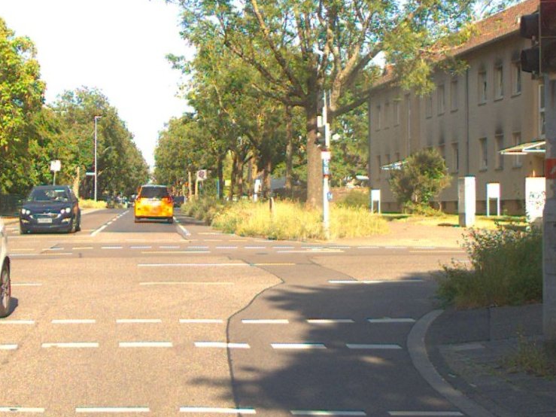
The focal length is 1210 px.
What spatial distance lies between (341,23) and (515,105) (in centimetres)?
1664

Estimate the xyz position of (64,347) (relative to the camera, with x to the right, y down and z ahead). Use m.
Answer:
(-1.95, 1.20, 10.98)

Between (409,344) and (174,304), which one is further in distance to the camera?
(174,304)

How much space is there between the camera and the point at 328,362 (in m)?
10.4

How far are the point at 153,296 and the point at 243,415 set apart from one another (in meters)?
8.10

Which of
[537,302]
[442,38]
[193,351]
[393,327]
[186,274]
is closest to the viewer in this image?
[193,351]

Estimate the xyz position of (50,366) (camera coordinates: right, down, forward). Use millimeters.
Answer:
(-1848, 1231, 9812)

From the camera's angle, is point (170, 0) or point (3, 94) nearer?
point (170, 0)

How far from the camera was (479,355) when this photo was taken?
10.7 meters

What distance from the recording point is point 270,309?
47.7 feet

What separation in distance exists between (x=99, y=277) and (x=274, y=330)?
7.57 meters

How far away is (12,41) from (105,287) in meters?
36.1

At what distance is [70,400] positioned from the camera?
8.35 metres

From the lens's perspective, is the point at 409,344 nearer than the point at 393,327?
Yes

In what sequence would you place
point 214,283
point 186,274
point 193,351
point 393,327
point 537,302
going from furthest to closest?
point 186,274, point 214,283, point 537,302, point 393,327, point 193,351

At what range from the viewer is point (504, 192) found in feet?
169

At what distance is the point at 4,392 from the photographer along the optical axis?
8616mm

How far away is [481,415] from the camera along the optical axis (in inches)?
326

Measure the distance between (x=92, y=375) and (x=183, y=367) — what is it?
2.55 feet

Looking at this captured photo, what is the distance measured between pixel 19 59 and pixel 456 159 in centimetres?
2103

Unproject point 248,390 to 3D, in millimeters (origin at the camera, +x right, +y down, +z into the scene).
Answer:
(-218, 1267, 8930)

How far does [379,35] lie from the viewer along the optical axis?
36.5m

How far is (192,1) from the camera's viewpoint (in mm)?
39792
